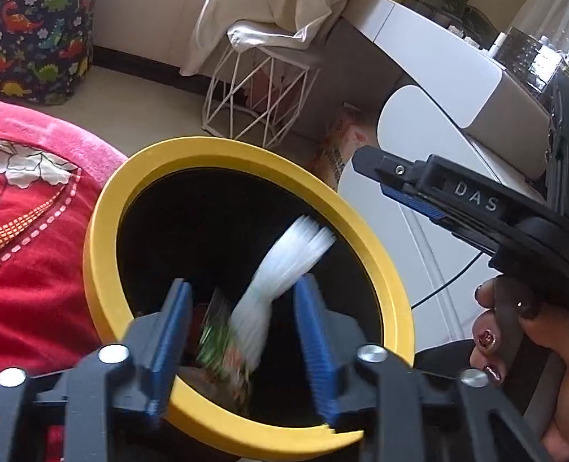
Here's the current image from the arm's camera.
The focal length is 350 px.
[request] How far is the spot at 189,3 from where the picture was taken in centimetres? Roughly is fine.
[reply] 108
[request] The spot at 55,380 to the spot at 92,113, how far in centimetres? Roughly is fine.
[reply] 121
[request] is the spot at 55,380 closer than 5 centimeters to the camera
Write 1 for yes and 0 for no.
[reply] 0
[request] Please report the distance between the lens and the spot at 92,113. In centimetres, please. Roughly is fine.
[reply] 102
